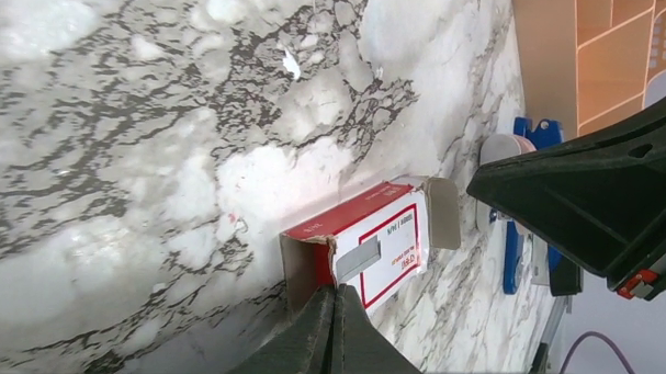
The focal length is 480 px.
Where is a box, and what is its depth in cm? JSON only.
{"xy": [360, 246], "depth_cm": 15.5}
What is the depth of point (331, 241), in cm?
14.2
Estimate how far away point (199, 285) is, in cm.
11.9
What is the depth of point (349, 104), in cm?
16.9
